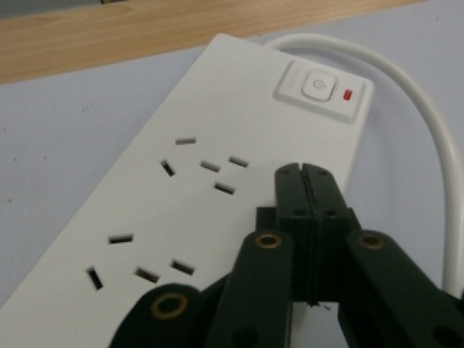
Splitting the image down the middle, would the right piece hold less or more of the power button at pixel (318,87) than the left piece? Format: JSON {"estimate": "more"}
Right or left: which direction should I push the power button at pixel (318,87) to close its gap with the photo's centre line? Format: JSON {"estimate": "left"}
